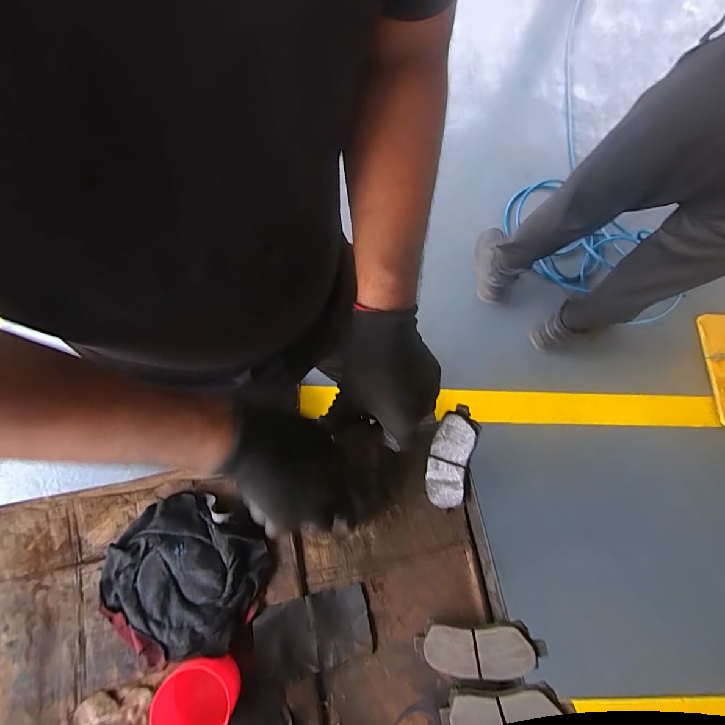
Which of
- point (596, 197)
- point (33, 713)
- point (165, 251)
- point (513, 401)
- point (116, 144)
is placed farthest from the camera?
point (513, 401)

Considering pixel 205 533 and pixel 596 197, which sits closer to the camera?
pixel 205 533

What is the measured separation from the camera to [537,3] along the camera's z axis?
2.04m

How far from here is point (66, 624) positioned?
0.40m

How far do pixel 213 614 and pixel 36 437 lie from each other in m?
0.26

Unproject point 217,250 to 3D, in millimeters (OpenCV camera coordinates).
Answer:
(-97, -75, 268)

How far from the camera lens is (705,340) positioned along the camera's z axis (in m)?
1.57

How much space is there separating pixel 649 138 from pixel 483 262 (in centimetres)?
66.3

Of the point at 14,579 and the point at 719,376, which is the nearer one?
the point at 14,579

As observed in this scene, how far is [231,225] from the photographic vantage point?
10.15 inches

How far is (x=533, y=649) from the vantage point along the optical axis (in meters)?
0.39

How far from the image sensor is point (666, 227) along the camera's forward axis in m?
0.86

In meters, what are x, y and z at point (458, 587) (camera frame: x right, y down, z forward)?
(0.106, 0.249, 0.443)

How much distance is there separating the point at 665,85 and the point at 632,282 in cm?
42.5

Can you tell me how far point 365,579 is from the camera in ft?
1.44

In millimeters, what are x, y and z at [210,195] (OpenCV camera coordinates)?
(-87, -95, 229)

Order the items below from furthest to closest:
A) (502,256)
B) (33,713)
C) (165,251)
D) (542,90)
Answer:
1. (542,90)
2. (502,256)
3. (33,713)
4. (165,251)

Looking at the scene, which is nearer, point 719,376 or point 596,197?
point 596,197

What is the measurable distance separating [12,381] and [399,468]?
353mm

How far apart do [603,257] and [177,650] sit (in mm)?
1662

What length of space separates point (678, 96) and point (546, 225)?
0.38 meters

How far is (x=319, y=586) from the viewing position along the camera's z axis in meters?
0.43

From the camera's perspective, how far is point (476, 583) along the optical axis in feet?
1.46
